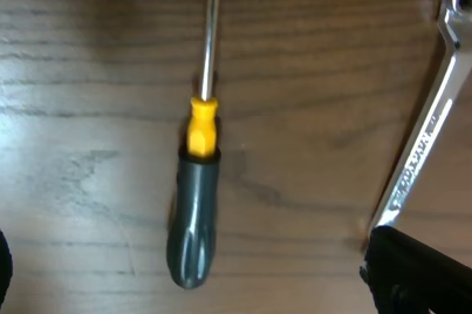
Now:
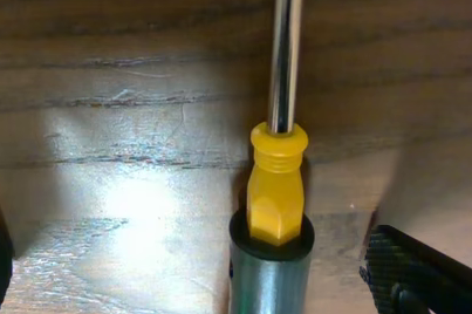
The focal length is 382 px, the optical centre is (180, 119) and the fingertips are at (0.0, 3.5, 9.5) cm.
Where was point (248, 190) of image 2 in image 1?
[188, 129]
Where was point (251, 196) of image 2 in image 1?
[189, 131]
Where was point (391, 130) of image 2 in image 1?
[260, 104]
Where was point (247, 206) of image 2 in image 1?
[187, 138]
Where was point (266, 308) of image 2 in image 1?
[195, 193]
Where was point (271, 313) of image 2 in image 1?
[198, 196]
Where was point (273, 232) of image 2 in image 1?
[200, 150]
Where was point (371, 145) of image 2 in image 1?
[251, 112]
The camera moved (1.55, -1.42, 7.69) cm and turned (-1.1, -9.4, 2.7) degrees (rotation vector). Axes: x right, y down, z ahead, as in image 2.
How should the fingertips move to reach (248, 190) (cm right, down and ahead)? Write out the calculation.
Match in image 1: (188, 129)
Lens distortion: small
Without the rotation = (188, 129) rotated by (1.1, 9.4, -2.7) degrees = (252, 120)
Shift in y = 120 − 190 = -70 px
Pixels from centre = 120 − 119 = 1 px
Depth = (focal length × move down − pixels from centre × move ahead) / shift = (382 × (-1.42) − 1 × 7.69) / (-70) = (-542.44 − 7.69) / (-70) = -550.13 / (-70) = 7.9 cm
Right of the camera = (x − centre x) × depth / focal length = (248 − 180) × 7.9 / 382 = 1.4 cm
Down from the camera = (y − centre y) × depth / focal length = (190 − 119) × 7.9 / 382 = 1.5 cm
From the fingertips = (right, down, depth) − fingertips = (1.4, 1.5, 7.9) − (0.0, 3.5, 9.5) = (1.4, -2.0, -1.6) cm
Between the fingers? no
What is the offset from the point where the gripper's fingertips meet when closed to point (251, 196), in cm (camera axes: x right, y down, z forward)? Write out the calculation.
Match in image 1: (189, 131)
Lens distortion: small
Without the rotation = (189, 131) rotated by (1.1, 9.4, -2.7) degrees = (253, 122)
Shift in y = 122 − 196 = -74 px
Pixels from centre = 122 − 119 = 3 px
Depth = (focal length × move down − pixels from centre × move ahead) / shift = (382 × (-1.42) − 3 × 7.69) / (-74) = (-542.44 − 23.07) / (-74) = -565.51 / (-74) = 7.6 cm
Right of the camera = (x − centre x) × depth / focal length = (251 − 180) × 7.6 / 382 = 1.4 cm
Down from the camera = (y − centre y) × depth / focal length = (196 − 119) × 7.6 / 382 = 1.5 cm
From the fingertips = (right, down, depth) − fingertips = (1.4, 1.5, 7.6) − (0.0, 3.5, 9.5) = (1.4, -2.0, -1.9) cm
Between the fingers? no
